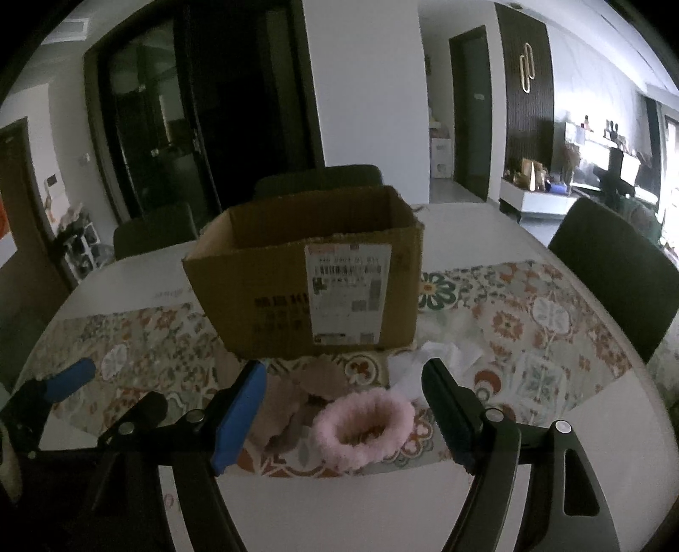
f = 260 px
d(the pink scrunchie at 363,426, point 550,297) = 14.3 inches
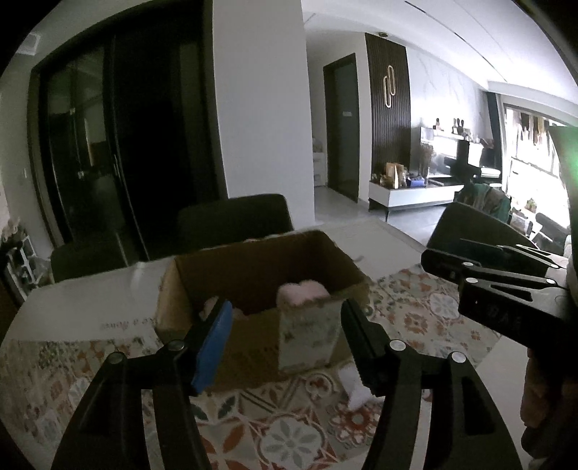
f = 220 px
d(the open cardboard box at 224,268, point 200,163) = 50.1 inches
